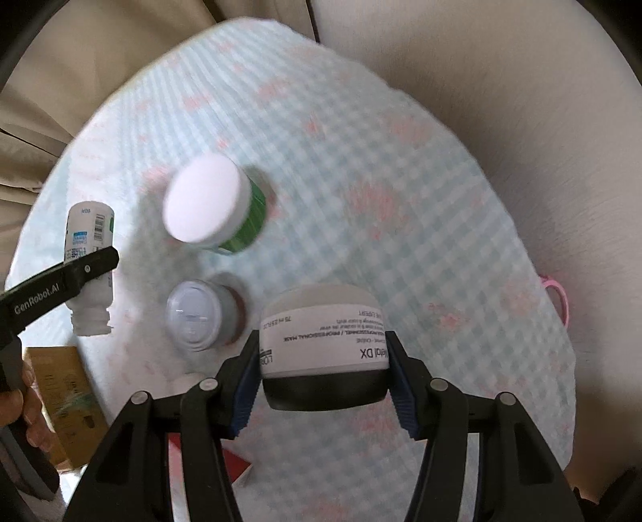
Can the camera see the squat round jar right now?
Yes
